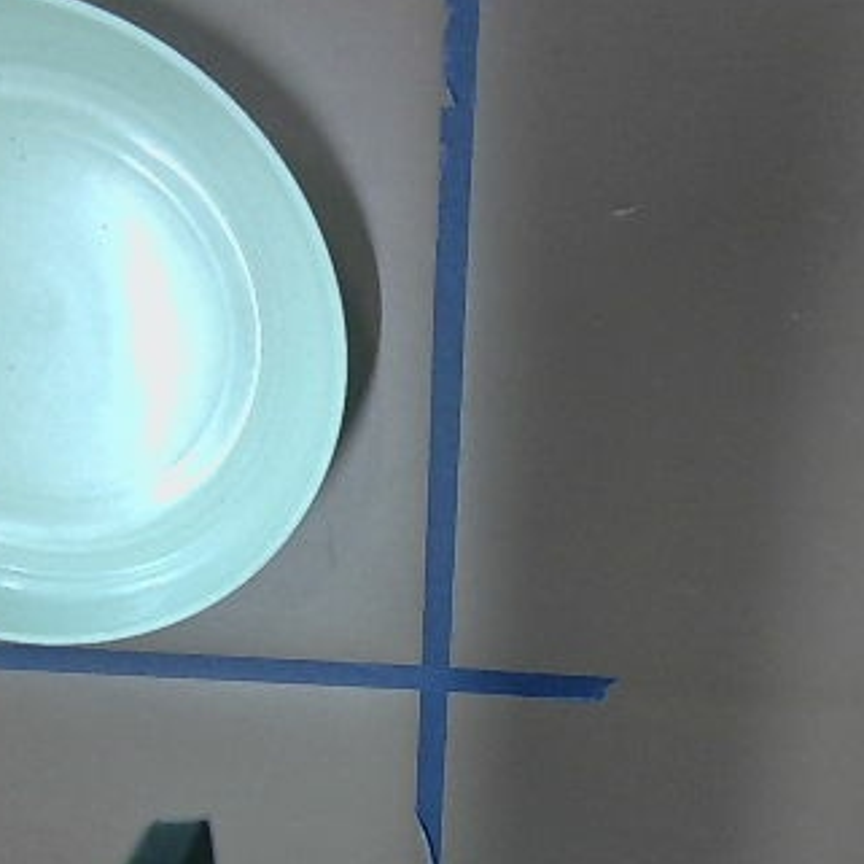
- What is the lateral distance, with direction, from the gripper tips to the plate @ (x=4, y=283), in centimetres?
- About 16.7 cm to the left.
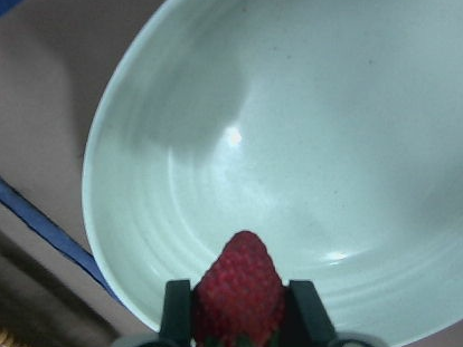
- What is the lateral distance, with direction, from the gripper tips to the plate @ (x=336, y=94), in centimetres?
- About 3.3 cm to the right.
